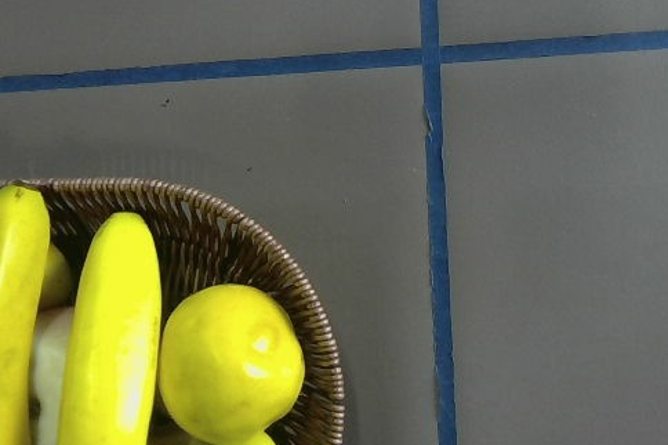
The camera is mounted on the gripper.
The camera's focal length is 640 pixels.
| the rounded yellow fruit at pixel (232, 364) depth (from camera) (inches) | 11.7 |
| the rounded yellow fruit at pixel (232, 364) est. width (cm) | 6.8 |
